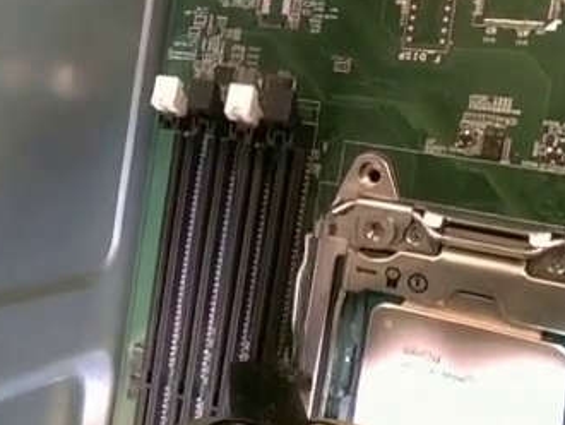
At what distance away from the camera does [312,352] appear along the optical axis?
6.58 inches

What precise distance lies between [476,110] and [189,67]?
74 millimetres

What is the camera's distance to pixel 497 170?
0.508 feet

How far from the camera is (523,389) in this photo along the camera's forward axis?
148 mm

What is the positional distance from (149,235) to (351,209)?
0.056m

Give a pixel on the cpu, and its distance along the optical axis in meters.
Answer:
(464, 381), 0.152 meters

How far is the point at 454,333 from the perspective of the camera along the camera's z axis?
0.152m

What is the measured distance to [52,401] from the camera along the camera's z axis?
0.174m

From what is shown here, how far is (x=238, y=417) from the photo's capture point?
12.9 cm

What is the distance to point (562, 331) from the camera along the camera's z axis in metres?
0.145

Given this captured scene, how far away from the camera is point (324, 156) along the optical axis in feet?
0.551

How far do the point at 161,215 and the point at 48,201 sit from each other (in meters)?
0.035

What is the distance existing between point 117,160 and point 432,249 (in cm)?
8.3

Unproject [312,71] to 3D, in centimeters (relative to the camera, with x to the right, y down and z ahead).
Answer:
(0.7, -3.5, 16.8)

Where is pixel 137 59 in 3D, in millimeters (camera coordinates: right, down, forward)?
(-39, -41, 176)
